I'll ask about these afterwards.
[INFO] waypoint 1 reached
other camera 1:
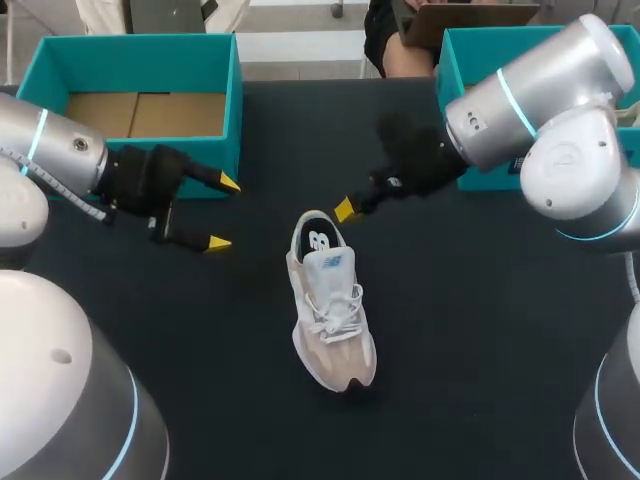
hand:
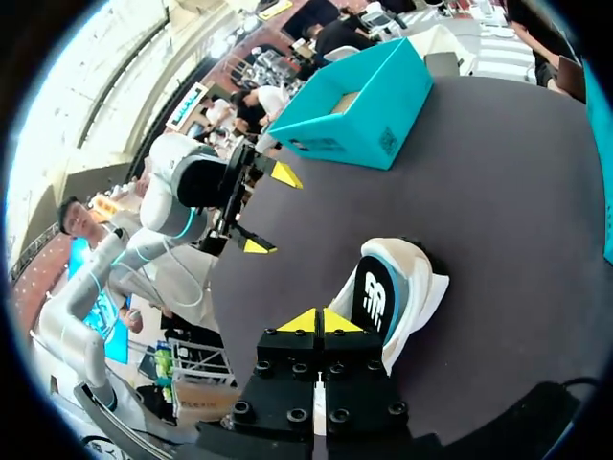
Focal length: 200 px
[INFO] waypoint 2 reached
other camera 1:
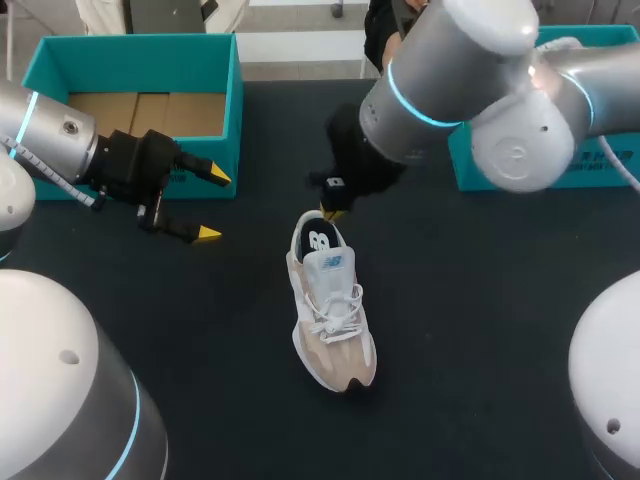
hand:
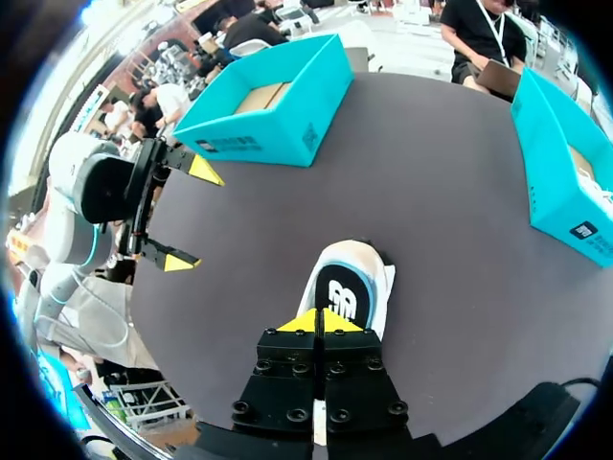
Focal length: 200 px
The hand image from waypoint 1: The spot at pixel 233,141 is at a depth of 236.3 centimetres.
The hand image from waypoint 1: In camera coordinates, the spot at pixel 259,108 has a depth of 190.3 centimetres.
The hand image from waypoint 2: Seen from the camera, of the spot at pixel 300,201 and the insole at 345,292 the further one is the spot at pixel 300,201.
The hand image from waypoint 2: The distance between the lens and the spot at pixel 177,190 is 50.9 centimetres.
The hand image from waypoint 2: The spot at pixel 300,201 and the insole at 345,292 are 20.1 centimetres apart.
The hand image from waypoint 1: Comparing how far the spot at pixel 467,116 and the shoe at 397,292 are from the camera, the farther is the spot at pixel 467,116.
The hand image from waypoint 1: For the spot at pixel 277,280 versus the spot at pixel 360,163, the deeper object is the spot at pixel 277,280.
